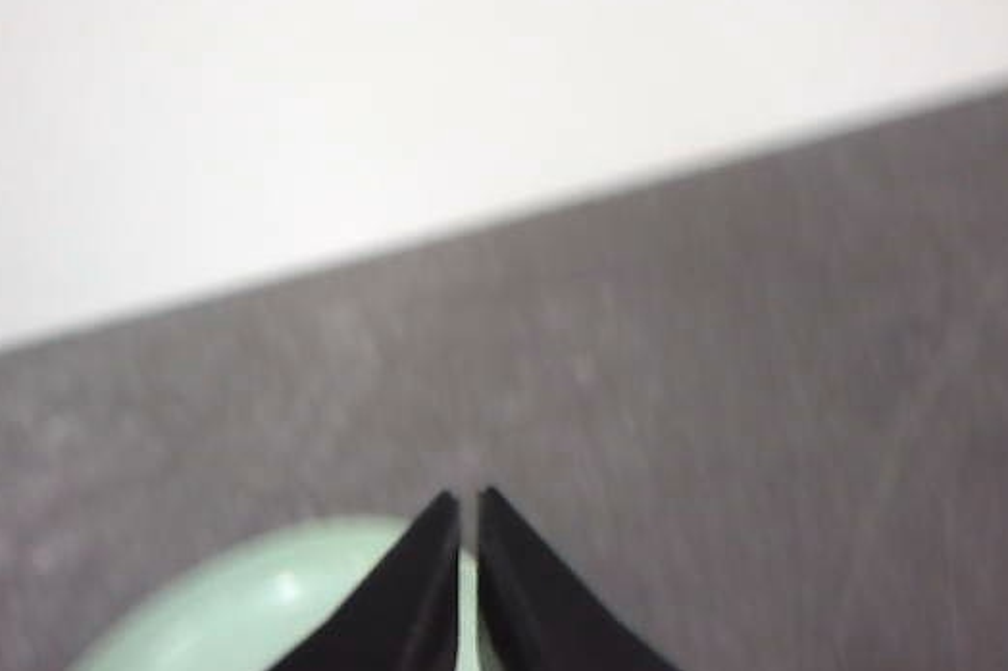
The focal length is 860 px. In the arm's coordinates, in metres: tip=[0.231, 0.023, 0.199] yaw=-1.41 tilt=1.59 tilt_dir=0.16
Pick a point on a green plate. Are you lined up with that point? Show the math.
Green plate: pixel (227, 648)
Where the gripper would land, going straight down: below the picture
Offset right in the picture ≈ -0.162 m
Offset up in the picture ≈ 0.198 m
Picture right, in the arm's axes = (cos(yaw), sin(yaw)) = (cos(-1.41), sin(-1.41)) = (0.160, -0.987)
Picture up, in the arm's axes = (-sin(yaw), cos(yaw)) = (0.987, 0.160)
Move = offset right × picture right + offset up × picture up = -0.162 × (0.160, -0.987) + 0.198 × (0.987, 0.160) = (0.170, 0.192) m
Goal = tip + move = (0.231, 0.023) + (0.170, 0.192) = (0.401, 0.215) m
Distance to move = √(0.170² + 0.192²) = 0.256 m
Lined up (within 0.02 m)? 0.256 ≥ 0.02, so no
